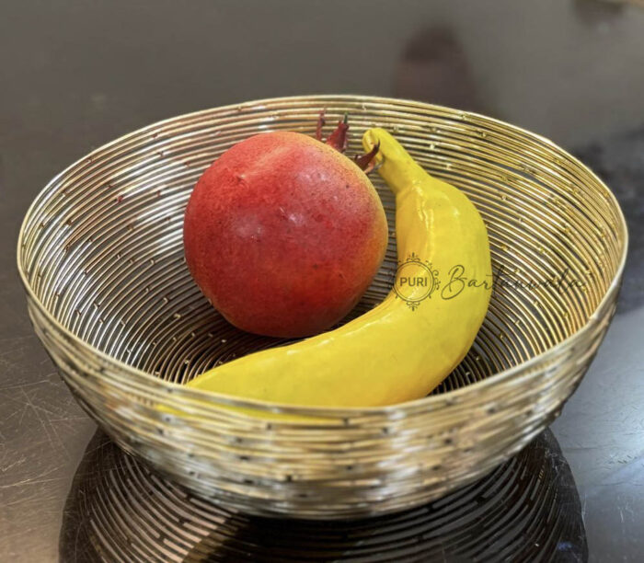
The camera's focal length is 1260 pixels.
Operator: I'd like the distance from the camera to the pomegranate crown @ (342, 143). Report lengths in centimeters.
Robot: Approximately 58.7 centimeters.
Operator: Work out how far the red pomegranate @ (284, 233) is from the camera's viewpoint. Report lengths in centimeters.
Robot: It's roughly 52.5 centimeters from the lens.
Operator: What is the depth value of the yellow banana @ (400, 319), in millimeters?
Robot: Depth: 517 millimeters.
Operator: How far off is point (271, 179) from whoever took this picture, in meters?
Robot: I'd say 0.532 meters.
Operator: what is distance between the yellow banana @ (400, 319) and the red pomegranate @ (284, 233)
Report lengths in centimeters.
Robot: It's about 6.0 centimeters.
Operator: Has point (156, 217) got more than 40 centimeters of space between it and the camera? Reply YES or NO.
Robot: YES
